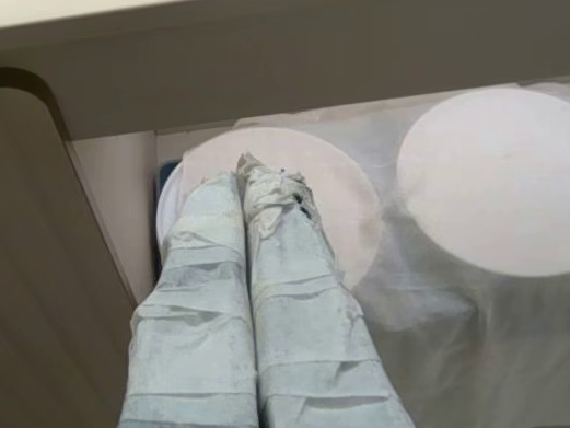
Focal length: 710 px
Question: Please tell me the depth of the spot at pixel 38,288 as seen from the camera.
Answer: approximately 55.9 centimeters

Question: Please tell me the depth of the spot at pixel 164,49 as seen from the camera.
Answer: approximately 37.8 centimeters

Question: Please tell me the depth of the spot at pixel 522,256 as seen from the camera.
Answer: approximately 75.8 centimeters

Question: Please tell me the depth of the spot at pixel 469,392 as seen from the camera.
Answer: approximately 85.7 centimeters

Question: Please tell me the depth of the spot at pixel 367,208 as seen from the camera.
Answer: approximately 80.0 centimeters

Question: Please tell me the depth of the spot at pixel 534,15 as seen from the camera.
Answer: approximately 40.2 centimeters

